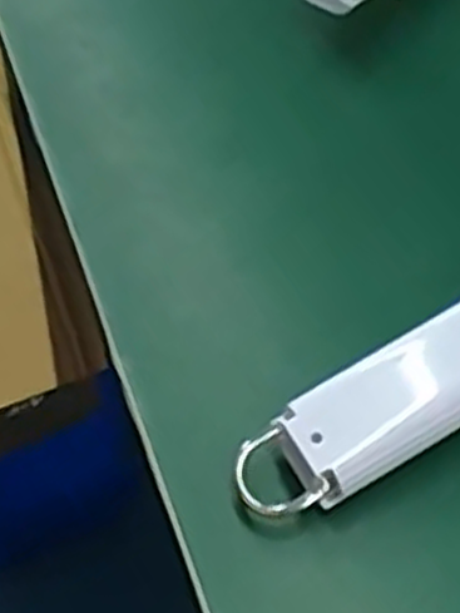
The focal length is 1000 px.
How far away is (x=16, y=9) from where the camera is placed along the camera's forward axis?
24.76 inches

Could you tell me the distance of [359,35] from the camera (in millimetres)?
608

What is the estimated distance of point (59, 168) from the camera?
54.4 cm

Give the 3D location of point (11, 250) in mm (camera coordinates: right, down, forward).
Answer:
(-152, -40, 702)

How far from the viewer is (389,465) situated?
38.4cm

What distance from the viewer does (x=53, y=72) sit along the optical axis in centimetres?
58.1

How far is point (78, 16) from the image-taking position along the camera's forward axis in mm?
618

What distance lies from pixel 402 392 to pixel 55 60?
0.318 m

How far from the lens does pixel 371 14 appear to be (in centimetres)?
60.9

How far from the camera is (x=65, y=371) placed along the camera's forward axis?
23.38 inches

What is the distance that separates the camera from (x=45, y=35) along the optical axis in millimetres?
610

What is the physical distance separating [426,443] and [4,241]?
1.309ft

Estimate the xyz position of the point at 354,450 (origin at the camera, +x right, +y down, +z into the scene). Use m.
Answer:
(0.047, 0.054, 0.380)

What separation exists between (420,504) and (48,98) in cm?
32.1

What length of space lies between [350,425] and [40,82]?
1.012ft

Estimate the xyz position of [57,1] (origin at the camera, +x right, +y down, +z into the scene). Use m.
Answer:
(-0.111, -0.195, 0.635)
